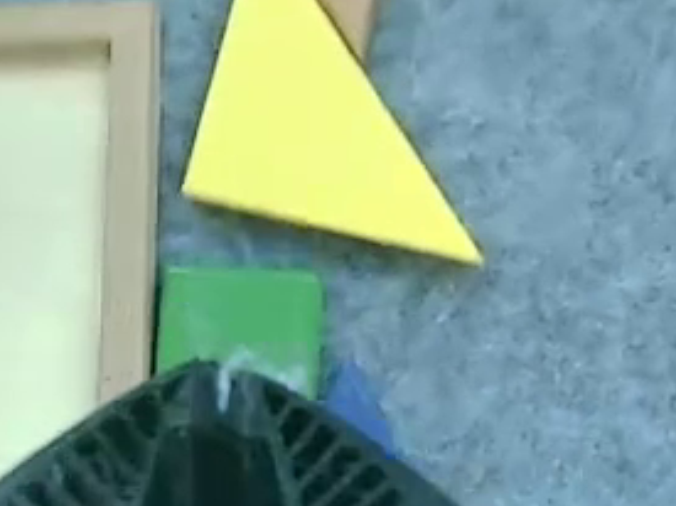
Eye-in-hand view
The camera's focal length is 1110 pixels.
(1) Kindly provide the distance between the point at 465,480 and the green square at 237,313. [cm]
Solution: 6.0 cm
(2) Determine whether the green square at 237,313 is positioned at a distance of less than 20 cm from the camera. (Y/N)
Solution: N
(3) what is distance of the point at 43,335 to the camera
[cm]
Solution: 24.9 cm
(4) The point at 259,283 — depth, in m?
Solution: 0.239 m
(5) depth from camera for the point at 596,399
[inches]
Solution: 9.3 in
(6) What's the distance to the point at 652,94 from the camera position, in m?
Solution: 0.242 m
